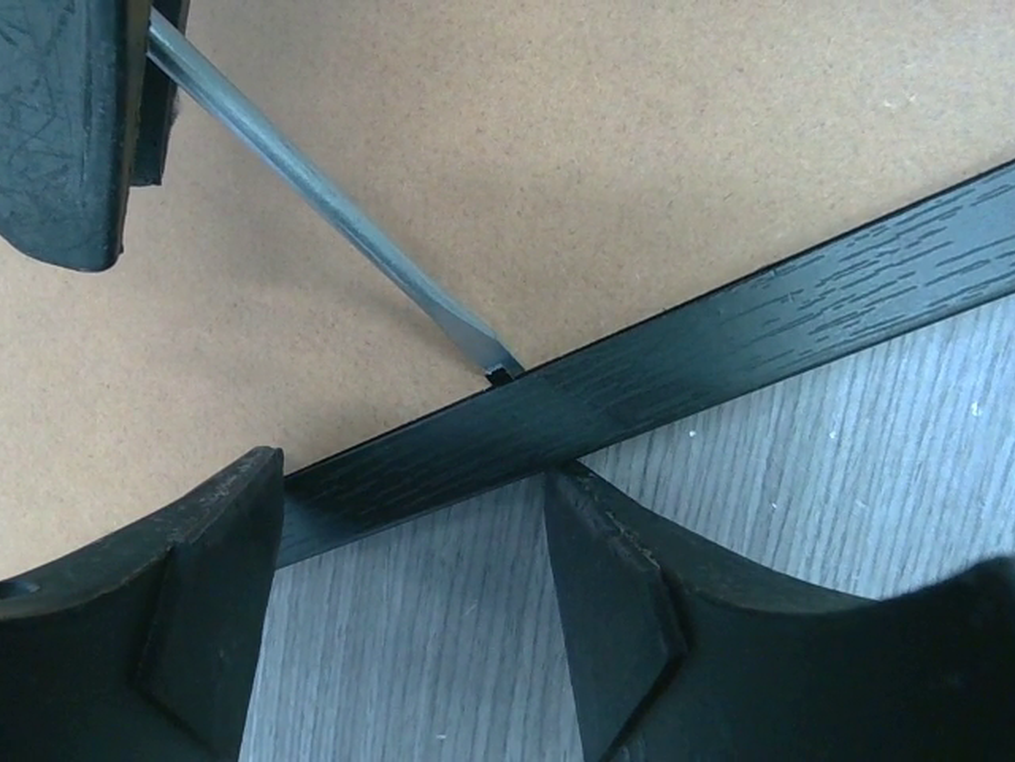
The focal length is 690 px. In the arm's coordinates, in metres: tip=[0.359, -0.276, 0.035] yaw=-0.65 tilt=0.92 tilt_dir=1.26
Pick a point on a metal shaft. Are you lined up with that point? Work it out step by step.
Metal shaft: pixel (180, 59)
Where the gripper would land if lowered straight down: (413, 467)
Error right in the image ≈ -0.004 m
Error up in the image ≈ 0.062 m
Image right, in the arm's axes = (cos(yaw), sin(yaw)) = (cos(-0.65), sin(-0.65)) = (0.796, -0.605)
Image up, in the arm's axes = (-sin(yaw), cos(yaw)) = (0.605, 0.796)
Move = error right × image right + error up × image up = -0.004 × (0.796, -0.605) + 0.062 × (0.605, 0.796) = (0.034, 0.052) m
New position = tip + move = (0.359, -0.276) + (0.034, 0.052) = (0.393, -0.224) m
Distance to move = √(0.034² + 0.052²) = 0.062 m
Lined up (within 0.02 m)? 0.062 ≥ 0.02, so no
